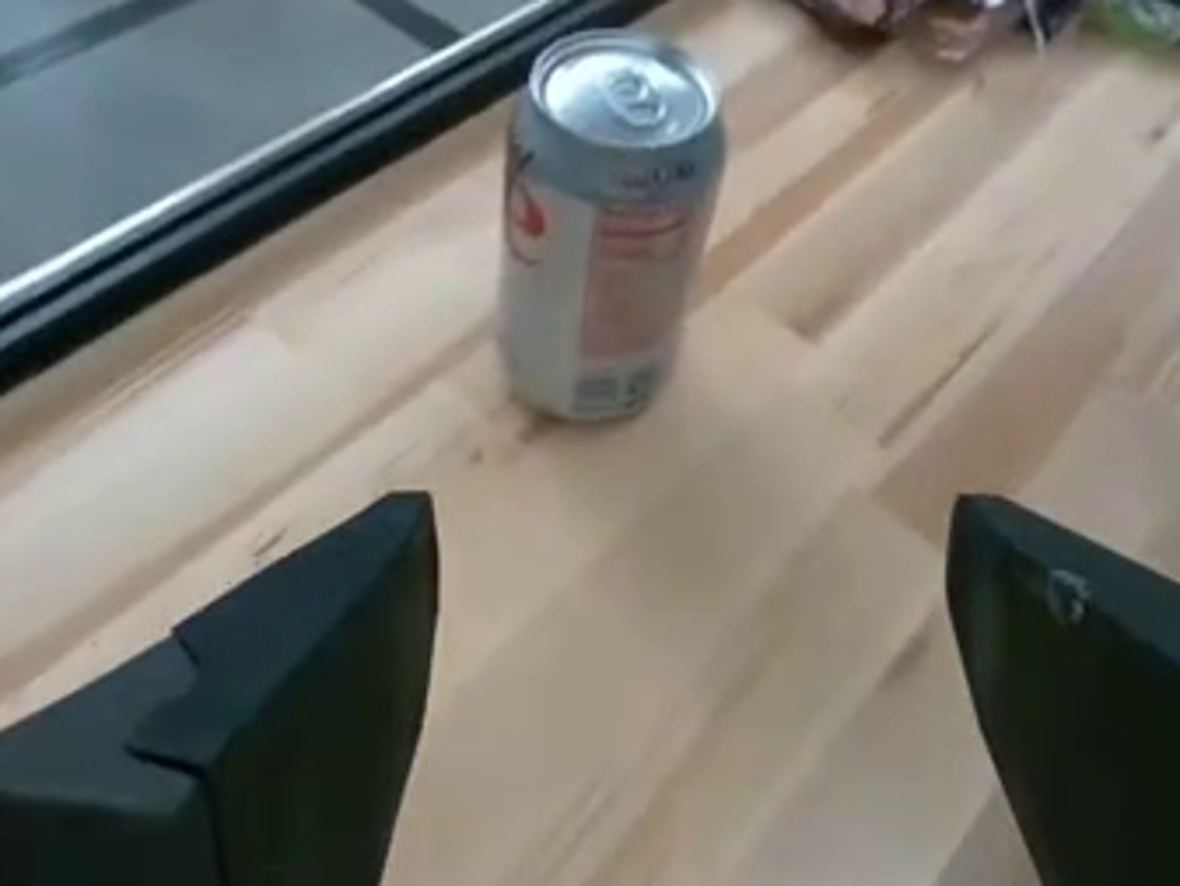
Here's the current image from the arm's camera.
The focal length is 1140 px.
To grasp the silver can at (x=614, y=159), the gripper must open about 2.4in.
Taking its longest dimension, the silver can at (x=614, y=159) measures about 5.1in.
